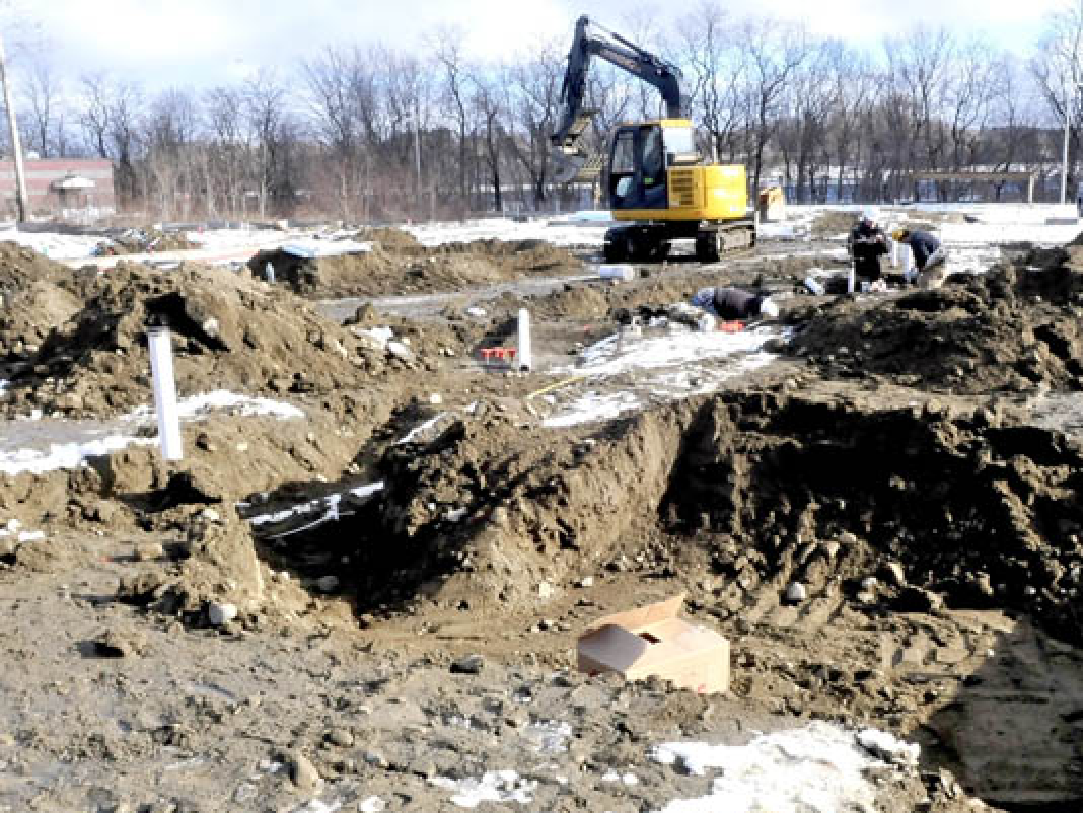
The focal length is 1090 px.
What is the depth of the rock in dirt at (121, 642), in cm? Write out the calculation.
Opposite edges: (89, 642), (146, 642)
True size: about 25.5 cm
Size in pixels = 146 - 89 = 57 px
Distance = focal length * true size / size in pixels = 1090 * 25.5 / 57 = 487.6 cm
